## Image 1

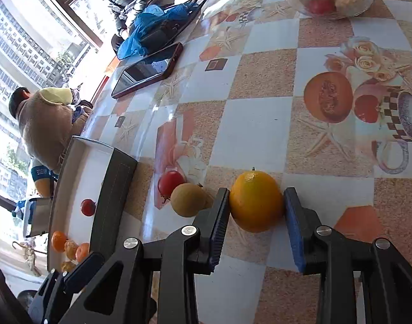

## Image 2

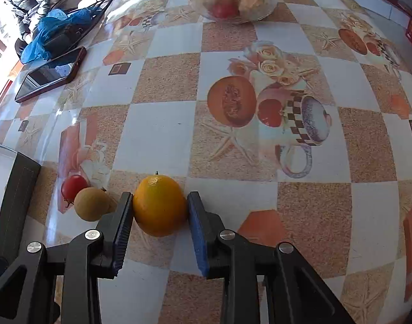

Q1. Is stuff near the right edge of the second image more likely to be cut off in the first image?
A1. yes

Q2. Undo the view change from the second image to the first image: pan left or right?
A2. right

